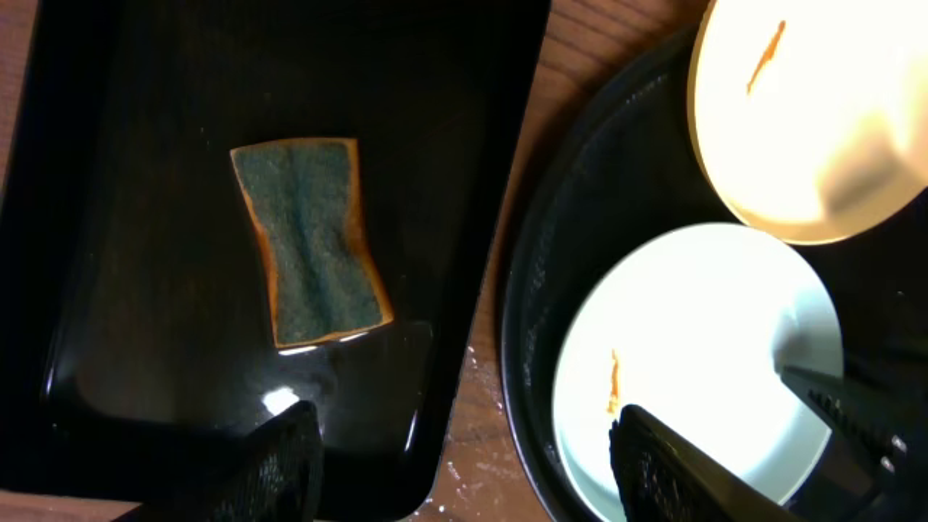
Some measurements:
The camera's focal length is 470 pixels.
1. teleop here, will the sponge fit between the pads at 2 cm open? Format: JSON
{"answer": false}
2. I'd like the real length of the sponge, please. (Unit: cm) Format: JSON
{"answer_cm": 8.9}
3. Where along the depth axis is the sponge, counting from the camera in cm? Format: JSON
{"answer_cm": 20.2}
